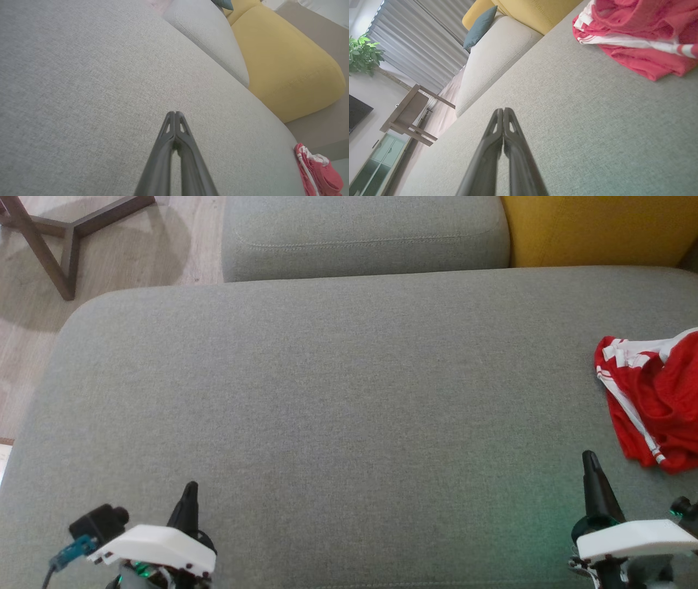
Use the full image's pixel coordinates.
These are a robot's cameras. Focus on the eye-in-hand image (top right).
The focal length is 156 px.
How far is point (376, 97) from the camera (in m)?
2.94
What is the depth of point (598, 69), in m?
0.21
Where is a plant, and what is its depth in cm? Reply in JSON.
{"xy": [359, 53], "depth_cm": 281.6}
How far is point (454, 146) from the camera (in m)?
0.40
